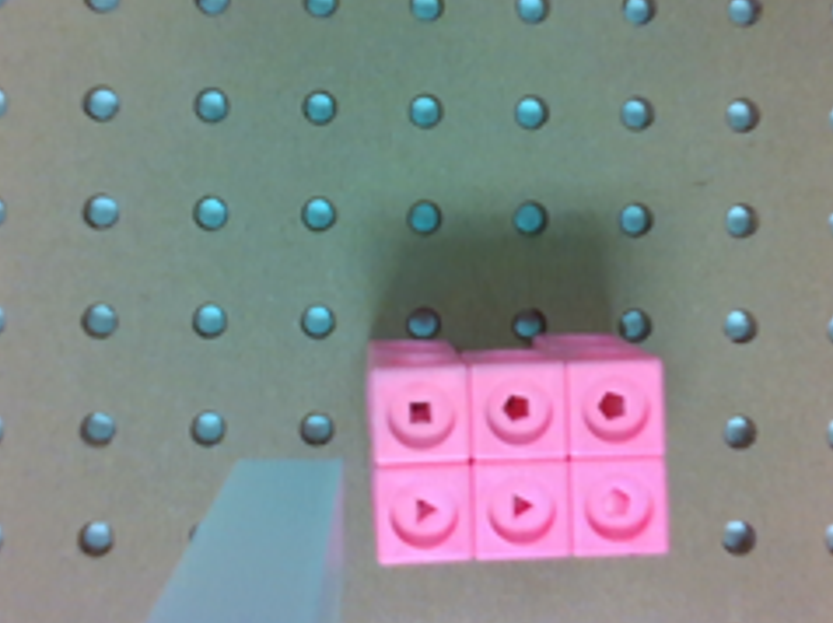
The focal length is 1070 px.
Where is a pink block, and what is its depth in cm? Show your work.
Position in the image: (421, 505)
Endpoints: (376, 514), (470, 514)
Apparent size = 470 − 376 = 94 px
Real size ≈ 1.9 cm
Distance from the camera = focal length × real size ÷ apparent size = 1070 × 1.9 ÷ 94 = 21.6 cm
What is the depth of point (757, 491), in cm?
26.0
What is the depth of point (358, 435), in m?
0.254
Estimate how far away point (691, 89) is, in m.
0.258
